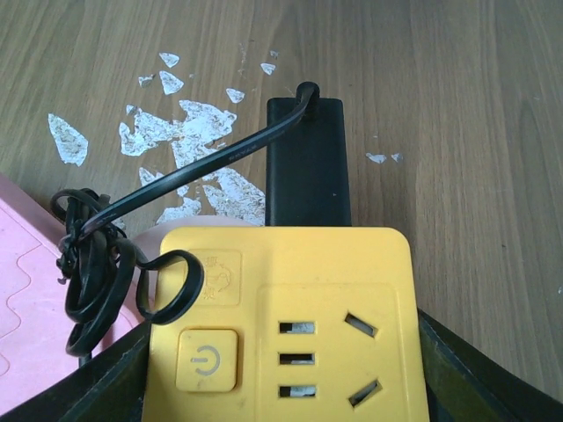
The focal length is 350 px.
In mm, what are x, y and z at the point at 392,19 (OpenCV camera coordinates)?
(71, -124, 220)

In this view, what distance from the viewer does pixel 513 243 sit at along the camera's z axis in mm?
175

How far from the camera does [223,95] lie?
19.6cm

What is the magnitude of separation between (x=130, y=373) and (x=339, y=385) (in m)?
0.043

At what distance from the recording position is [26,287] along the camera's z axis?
156 millimetres

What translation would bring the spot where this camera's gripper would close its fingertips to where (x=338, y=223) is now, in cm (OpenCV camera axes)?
(1.5, -3.0, 0.2)

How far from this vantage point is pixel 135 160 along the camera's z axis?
0.181m

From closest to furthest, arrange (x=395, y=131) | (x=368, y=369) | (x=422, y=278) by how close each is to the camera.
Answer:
(x=368, y=369) < (x=422, y=278) < (x=395, y=131)

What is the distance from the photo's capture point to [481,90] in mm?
205

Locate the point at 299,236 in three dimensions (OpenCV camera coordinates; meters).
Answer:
(0.004, 0.006, 0.080)

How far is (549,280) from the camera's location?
17.0 centimetres

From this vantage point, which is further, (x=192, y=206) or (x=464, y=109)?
(x=464, y=109)

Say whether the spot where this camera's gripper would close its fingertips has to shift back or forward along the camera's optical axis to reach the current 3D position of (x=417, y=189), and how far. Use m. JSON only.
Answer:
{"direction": "forward", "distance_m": 0.087}

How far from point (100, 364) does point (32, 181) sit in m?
0.152

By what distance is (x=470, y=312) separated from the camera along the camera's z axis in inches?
6.42

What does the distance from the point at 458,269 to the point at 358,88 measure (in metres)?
0.114

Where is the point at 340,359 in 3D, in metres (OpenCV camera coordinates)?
(0.012, 0.031, 0.072)

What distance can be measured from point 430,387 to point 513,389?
0.074 ft

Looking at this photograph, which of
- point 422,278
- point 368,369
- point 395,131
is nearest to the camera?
point 368,369

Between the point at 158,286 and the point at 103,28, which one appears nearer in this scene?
the point at 158,286

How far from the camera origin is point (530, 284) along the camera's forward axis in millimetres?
169

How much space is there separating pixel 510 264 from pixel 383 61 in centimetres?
13.5

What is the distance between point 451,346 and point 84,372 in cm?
7.0

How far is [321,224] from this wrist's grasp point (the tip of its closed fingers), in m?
0.031

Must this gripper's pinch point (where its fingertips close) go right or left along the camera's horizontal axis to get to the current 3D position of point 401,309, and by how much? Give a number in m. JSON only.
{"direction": "right", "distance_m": 0.026}

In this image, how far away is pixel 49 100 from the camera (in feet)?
0.623
